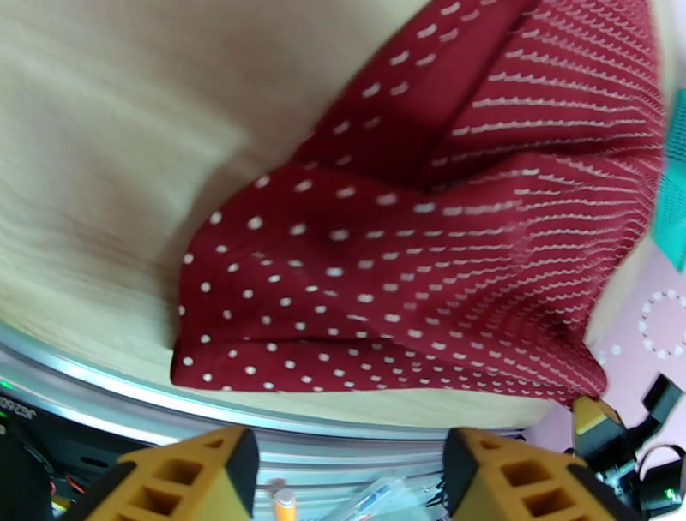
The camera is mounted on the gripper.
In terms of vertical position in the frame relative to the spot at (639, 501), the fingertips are further up.
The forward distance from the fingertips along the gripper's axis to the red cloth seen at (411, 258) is 6.0 cm.
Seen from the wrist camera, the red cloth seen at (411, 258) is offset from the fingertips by 2.1 cm right.
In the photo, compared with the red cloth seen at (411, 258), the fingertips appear lower.
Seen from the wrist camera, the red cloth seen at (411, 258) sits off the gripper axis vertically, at 2.7 cm up.
